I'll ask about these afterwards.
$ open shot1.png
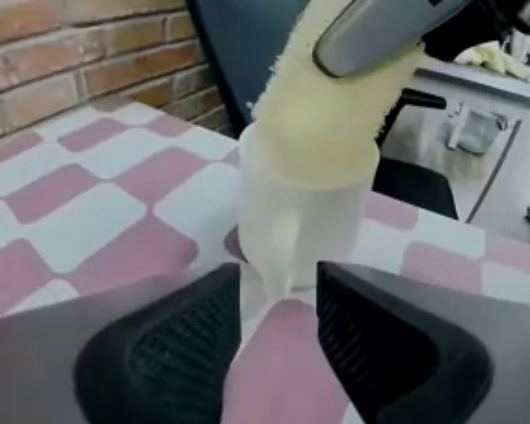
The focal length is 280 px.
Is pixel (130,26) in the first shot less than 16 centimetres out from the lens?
No.
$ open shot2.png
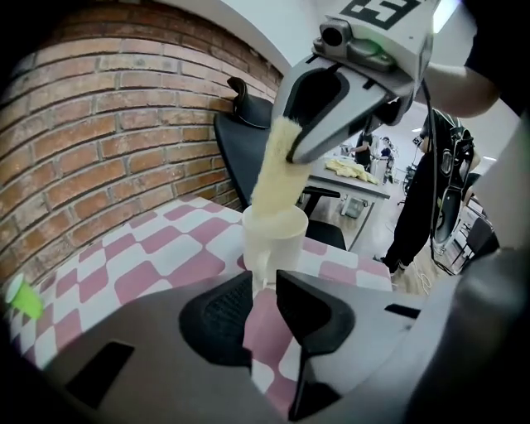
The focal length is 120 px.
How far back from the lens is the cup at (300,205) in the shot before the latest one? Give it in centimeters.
The depth is 14.3 centimetres.
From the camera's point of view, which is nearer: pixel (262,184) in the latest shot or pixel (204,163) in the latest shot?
Pixel (262,184) in the latest shot sits closer.
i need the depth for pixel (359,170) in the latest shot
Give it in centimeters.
Estimated at 80.7 centimetres.
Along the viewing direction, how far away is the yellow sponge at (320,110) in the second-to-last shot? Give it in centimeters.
Approximately 13.7 centimetres.
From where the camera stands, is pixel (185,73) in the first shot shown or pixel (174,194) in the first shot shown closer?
Should be pixel (174,194) in the first shot shown.
